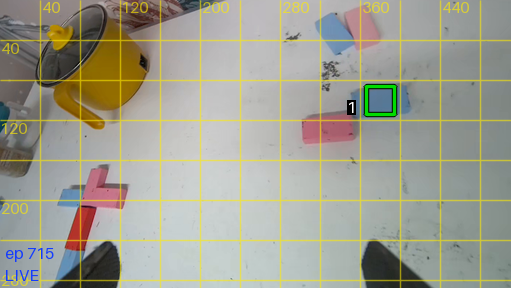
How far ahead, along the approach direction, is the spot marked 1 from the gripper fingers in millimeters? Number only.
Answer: 209
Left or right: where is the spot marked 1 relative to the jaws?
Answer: right
